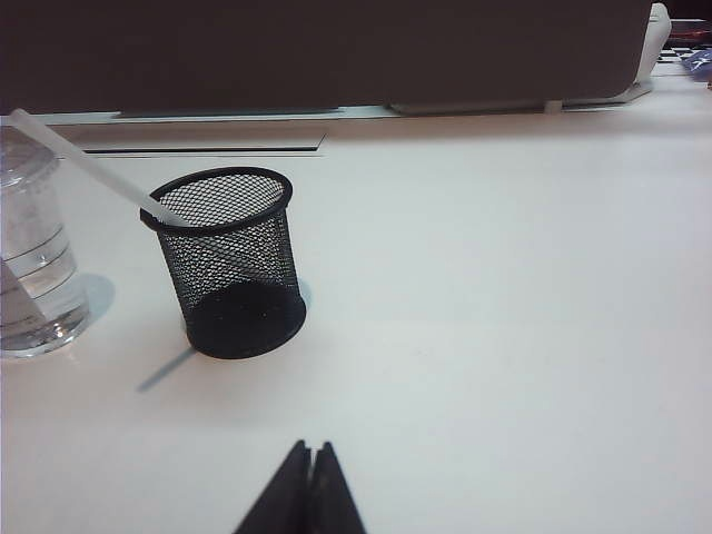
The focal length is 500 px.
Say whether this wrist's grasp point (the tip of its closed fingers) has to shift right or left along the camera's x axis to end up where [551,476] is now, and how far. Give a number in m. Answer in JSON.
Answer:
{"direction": "right", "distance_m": 0.100}

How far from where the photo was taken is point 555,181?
0.528 m

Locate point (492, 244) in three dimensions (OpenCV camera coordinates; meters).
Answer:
(0.110, -0.018, 0.429)

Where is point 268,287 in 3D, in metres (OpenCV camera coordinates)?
(-0.060, 0.014, 0.325)

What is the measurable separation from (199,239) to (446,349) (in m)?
0.166

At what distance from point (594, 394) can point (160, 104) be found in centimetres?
73.7

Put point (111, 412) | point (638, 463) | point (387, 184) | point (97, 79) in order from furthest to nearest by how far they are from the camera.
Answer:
1. point (97, 79)
2. point (387, 184)
3. point (111, 412)
4. point (638, 463)

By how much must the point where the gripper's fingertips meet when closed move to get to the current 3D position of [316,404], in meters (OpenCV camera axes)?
(-0.017, 0.042, 0.194)

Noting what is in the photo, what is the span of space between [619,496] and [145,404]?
25.4cm

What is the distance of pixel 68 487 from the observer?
25.2 centimetres

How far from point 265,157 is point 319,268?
0.271 meters

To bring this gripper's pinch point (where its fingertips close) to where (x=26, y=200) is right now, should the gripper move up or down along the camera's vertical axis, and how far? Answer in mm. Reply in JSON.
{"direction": "up", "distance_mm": 76}

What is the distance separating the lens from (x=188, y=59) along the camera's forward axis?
0.738 meters

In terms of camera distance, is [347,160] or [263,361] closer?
[263,361]

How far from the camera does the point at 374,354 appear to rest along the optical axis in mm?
322

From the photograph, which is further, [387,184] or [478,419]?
[387,184]

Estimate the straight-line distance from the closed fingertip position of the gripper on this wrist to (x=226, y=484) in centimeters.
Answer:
17.8

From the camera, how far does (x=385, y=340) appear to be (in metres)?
0.333

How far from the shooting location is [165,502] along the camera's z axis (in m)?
0.243

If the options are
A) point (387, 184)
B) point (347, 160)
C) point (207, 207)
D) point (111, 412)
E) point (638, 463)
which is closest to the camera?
point (638, 463)

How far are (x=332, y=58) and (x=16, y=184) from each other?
1.683 ft

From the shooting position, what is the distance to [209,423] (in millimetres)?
282

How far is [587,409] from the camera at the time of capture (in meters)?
0.278

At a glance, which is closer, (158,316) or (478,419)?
(478,419)

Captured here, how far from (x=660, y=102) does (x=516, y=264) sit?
1.698ft

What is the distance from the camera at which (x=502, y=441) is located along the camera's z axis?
0.263 meters

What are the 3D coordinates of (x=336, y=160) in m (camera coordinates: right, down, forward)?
(-0.031, -0.126, 0.609)
